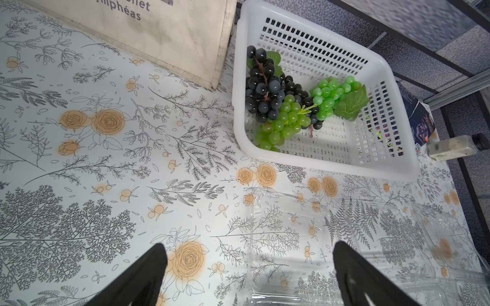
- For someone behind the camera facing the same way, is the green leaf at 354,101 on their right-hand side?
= yes
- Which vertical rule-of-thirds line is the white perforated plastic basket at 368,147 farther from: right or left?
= left
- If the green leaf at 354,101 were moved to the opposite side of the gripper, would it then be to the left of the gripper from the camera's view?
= yes
